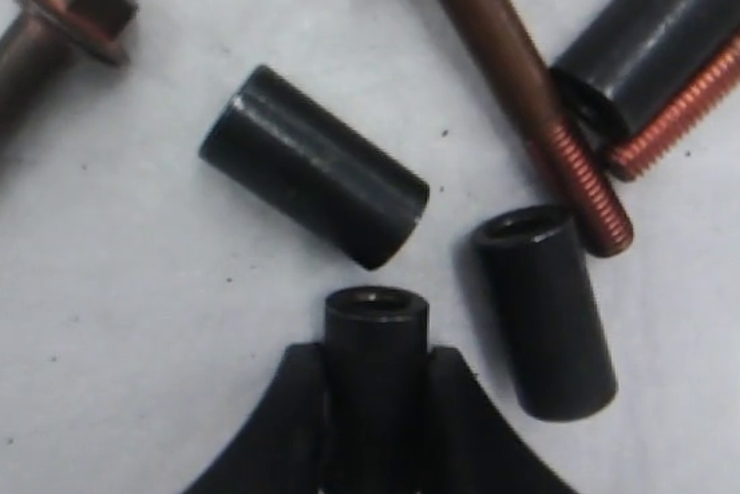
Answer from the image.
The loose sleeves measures 1.7 cm across.
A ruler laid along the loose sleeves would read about 3.5 cm.
